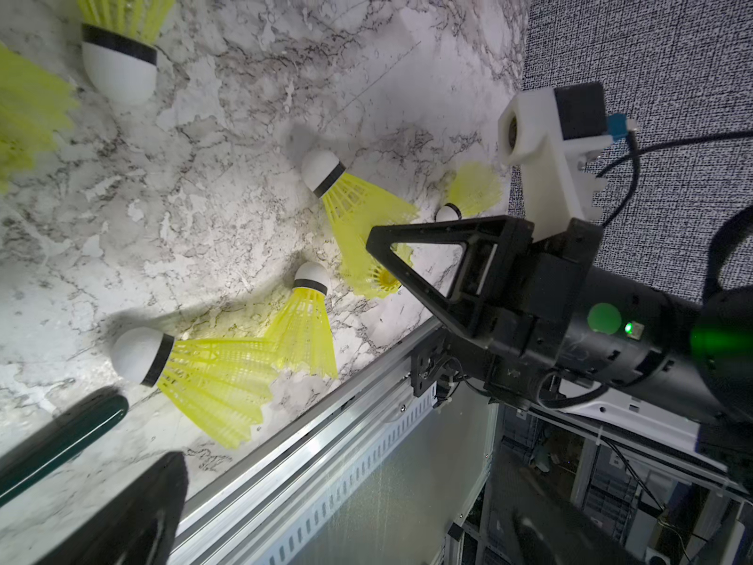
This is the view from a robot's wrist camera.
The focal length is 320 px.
Query: What is the remaining forward travel for the fingers to reach the shuttlecock located at (216, 377)? Reply in plain English.
Result: Something like 6.7 centimetres.
Query: Tell me how far the end effector's fingertips are from the dark handle located at (100, 418). Reply in plain English.
Result: It's 13.3 centimetres.
Query: Need to know: does aligning with the shuttlecock located at (216, 377) require a leftward move of the jaws?
Result: Yes
